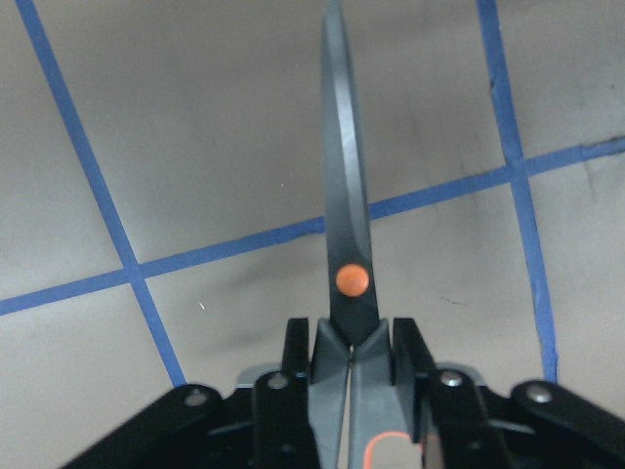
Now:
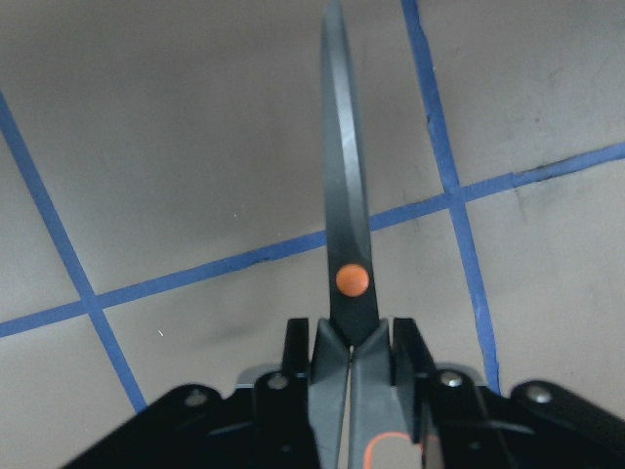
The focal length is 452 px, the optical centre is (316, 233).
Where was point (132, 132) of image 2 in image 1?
[180, 96]
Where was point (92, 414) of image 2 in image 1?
[130, 386]
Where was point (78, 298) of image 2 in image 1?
[121, 266]
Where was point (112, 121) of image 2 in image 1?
[161, 84]
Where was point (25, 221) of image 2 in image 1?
[72, 185]
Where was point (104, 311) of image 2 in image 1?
[146, 280]
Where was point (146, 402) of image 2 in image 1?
[185, 375]
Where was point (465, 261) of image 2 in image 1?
[526, 240]
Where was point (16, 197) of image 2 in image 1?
[63, 161]
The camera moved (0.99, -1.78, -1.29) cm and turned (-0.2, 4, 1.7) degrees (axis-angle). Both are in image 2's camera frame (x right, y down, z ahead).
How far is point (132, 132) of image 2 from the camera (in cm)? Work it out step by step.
Same point in image 1: (180, 96)
Lens distortion: small
With the camera's turn undone = (180, 96) rotated by (0.2, -4, -1.7) degrees = (140, 96)
Shift in y = 96 - 132 = -36 px
Pixels from centre = 96 - 233 = -137 px
Depth = (focal length * move down - pixels from centre * move ahead) / shift = (452 * (-1.78) - (-137) * (-1.29)) / (-36) = (-804.56 - 176.73) / (-36) = -981.29 / (-36) = 27.3 cm
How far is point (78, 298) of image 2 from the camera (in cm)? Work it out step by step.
Same point in image 1: (121, 266)
Lens distortion: small
With the camera's turn undone = (121, 266) rotated by (0.2, -4, -1.7) degrees = (84, 272)
Shift in y = 272 - 298 = -26 px
Pixels from centre = 272 - 233 = 39 px
Depth = (focal length * move down - pixels from centre * move ahead) / shift = (452 * (-1.78) - 39 * (-1.29)) / (-26) = (-804.56 - (-50.31)) / (-26) = -754.25 / (-26) = 29.0 cm
